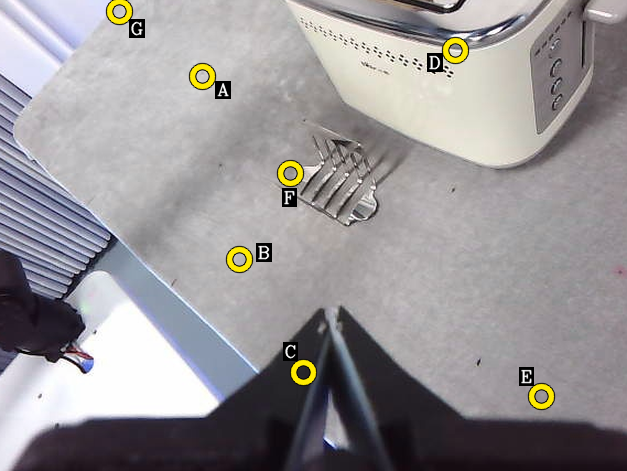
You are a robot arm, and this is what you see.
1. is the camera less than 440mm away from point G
no
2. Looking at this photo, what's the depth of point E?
Looks like 376mm.
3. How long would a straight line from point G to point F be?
I get 565mm.
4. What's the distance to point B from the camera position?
The depth is 552mm.
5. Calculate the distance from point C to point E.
Just about 345mm.
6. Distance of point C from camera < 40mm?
no
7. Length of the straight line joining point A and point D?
Close to 478mm.
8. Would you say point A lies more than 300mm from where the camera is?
yes
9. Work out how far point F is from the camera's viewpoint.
Estimated at 574mm.
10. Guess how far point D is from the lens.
About 332mm.
